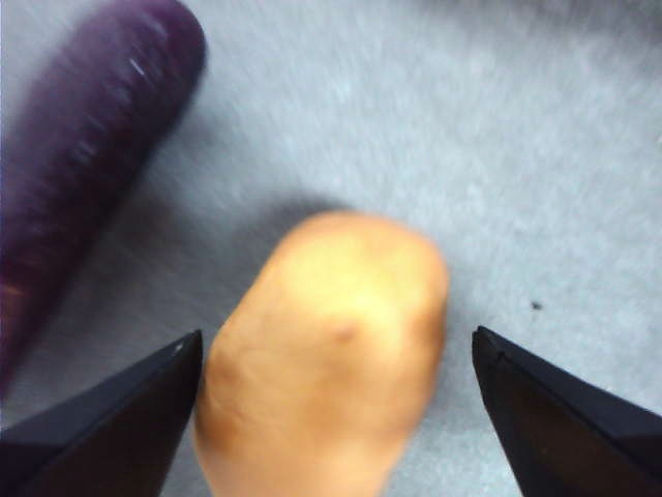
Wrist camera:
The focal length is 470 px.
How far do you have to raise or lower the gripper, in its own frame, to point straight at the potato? Estimate: 1.4 centimeters up.
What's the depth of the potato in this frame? 10.7 centimeters.
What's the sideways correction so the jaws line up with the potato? Roughly 0.3 centimeters left.
